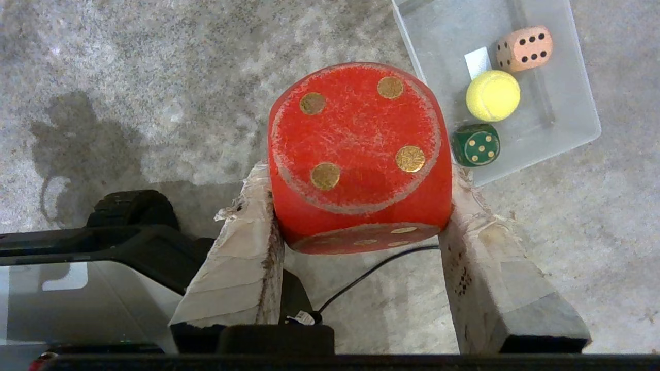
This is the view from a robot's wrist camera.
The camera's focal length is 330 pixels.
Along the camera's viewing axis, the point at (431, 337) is 59.3 cm out.
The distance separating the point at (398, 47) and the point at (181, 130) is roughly 34.3 cm.
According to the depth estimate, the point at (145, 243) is 32.2 cm from the camera.
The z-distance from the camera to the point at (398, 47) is 45.1 cm.
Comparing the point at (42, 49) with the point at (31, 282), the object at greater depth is the point at (42, 49).
